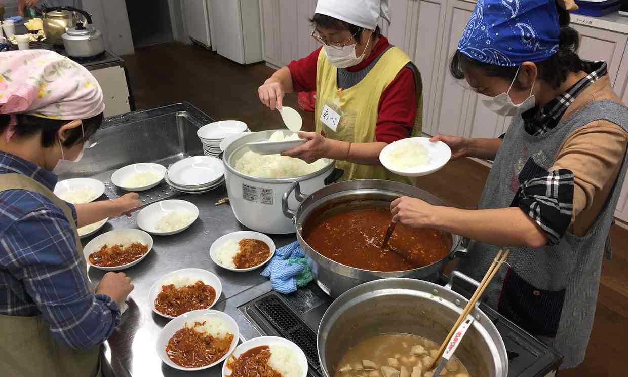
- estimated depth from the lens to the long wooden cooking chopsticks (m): 1.34
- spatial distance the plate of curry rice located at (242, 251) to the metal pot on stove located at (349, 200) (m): 0.33
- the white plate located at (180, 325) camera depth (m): 1.53
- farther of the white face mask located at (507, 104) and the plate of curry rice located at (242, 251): plate of curry rice
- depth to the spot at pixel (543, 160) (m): 1.56
